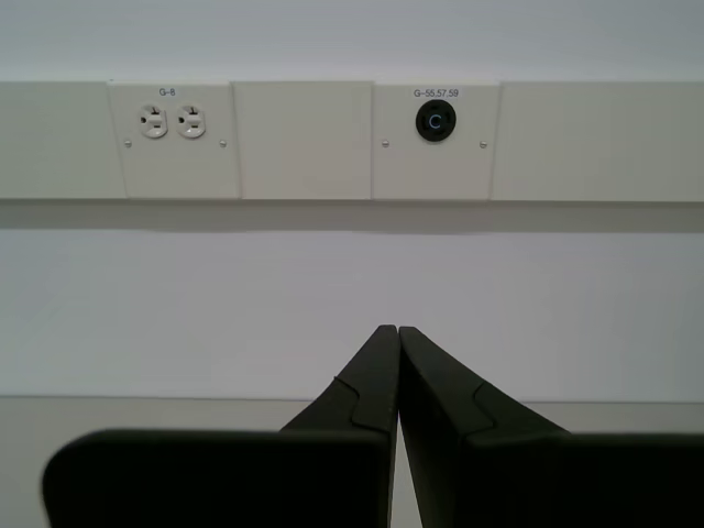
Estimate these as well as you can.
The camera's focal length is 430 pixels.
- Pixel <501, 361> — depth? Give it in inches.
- Its depth is about 22.7 inches.
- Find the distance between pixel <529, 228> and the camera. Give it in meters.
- Approximately 0.513 meters.
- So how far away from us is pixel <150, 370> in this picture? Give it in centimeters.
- The camera is 58.1 centimeters from pixel <150, 370>.
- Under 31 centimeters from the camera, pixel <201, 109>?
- Nope
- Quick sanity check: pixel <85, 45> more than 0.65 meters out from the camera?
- Nope
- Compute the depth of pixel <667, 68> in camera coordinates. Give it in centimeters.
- Somewhere near 43.6 centimeters.
